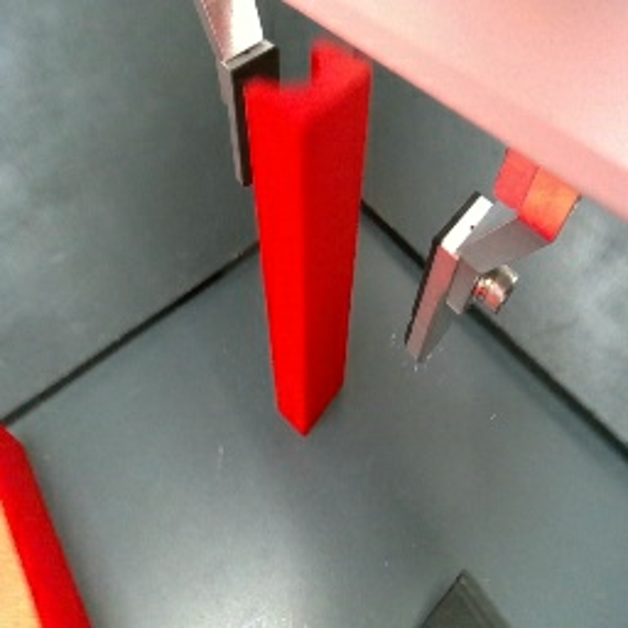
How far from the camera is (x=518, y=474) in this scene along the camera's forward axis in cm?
21.3

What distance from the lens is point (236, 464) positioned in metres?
0.217

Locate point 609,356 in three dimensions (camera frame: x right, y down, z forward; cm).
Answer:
(17.2, 1.7, 21.6)

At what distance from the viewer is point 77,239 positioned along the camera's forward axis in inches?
9.33

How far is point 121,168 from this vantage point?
0.810ft

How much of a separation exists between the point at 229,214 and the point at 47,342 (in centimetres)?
13.1

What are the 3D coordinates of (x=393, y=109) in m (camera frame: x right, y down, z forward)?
(0.069, -0.124, 0.304)

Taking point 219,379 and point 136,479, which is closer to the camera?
point 136,479

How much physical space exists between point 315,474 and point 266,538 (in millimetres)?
36

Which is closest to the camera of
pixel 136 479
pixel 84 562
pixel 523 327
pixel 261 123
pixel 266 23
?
pixel 261 123

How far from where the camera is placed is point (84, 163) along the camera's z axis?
0.237 m

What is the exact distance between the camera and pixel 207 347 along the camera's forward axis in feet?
0.841

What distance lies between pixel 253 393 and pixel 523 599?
0.535ft

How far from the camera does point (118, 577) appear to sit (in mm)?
190

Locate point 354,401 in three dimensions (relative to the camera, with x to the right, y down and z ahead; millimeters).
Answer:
(29, 39, 236)

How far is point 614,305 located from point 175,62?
295 millimetres

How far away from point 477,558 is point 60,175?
0.939ft

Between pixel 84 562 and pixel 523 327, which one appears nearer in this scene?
pixel 84 562

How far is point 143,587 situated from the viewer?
188mm

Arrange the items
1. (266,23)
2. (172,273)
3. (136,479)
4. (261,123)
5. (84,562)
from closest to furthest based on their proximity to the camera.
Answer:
1. (261,123)
2. (84,562)
3. (136,479)
4. (172,273)
5. (266,23)

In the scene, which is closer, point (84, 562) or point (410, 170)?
point (84, 562)

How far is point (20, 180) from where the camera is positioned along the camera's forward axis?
22.3cm

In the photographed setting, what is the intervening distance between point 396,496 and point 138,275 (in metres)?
0.191
